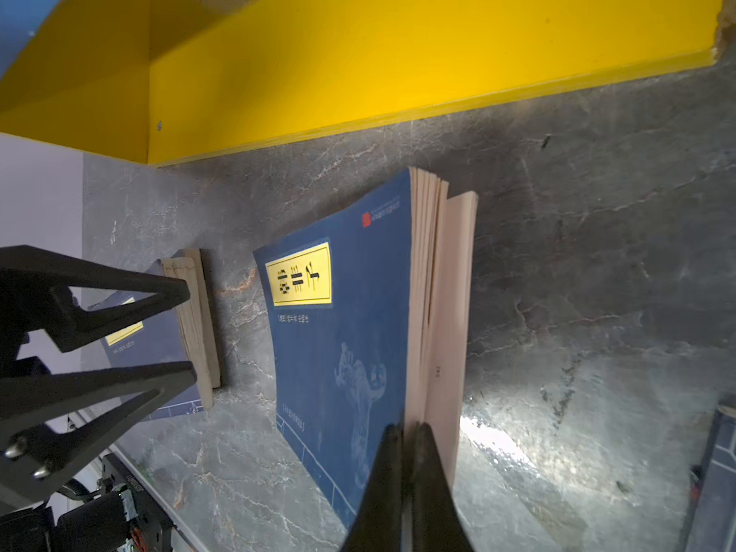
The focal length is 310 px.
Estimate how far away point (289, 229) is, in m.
0.242
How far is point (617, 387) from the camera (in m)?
0.132
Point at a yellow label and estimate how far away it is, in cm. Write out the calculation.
Location: (299, 274)
Edge pixels: (297, 252), (301, 304)
Span in pixels = √((301 − 297)² + (304 − 252)²) = 52 px
True span ≈ 3.0 cm
Depth = focal length × true span ÷ span in pixels = 310 × 3.0 ÷ 52 = 17.9 cm
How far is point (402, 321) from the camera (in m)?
0.107
